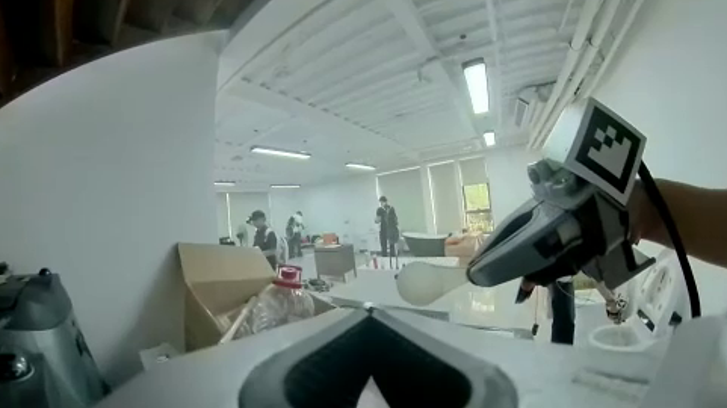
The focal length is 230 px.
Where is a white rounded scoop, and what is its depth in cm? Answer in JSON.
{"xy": [420, 284], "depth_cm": 21.0}
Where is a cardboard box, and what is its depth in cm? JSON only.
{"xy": [222, 277], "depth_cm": 106.1}
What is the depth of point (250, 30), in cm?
114.0
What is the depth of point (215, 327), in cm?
61.3
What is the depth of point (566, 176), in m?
0.16
